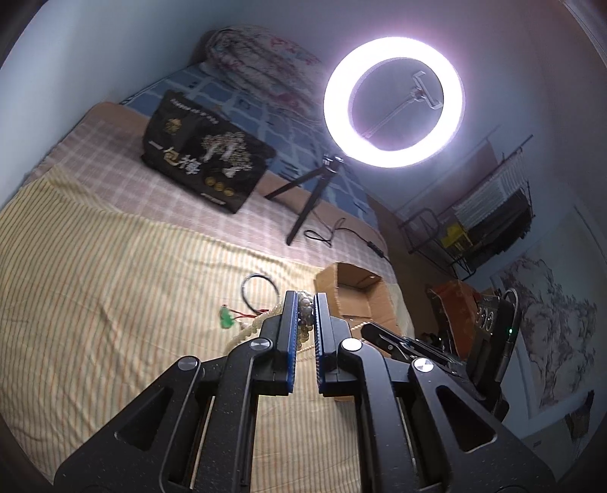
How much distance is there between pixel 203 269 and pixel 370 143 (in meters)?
0.35

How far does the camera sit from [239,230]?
0.43 metres

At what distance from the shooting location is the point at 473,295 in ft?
5.52

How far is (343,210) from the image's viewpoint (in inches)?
31.45

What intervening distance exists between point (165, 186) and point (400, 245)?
1952 millimetres

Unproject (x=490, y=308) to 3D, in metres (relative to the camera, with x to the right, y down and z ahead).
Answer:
(0.180, 0.067, 0.165)

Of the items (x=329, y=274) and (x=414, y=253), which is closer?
(x=329, y=274)

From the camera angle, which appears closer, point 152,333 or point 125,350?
point 125,350

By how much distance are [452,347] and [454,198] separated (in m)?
1.63

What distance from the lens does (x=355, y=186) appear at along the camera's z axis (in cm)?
106.3

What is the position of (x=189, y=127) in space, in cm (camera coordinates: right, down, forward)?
(-19.3, -18.9, 32.9)

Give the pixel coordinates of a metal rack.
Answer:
(429, 248)

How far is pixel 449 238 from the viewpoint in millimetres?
2072

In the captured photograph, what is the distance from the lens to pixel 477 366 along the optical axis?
0.14 metres

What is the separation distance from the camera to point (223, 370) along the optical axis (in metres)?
0.06

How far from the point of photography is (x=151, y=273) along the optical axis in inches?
10.58

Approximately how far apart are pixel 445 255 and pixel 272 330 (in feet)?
10.71

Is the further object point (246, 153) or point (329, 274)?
point (329, 274)
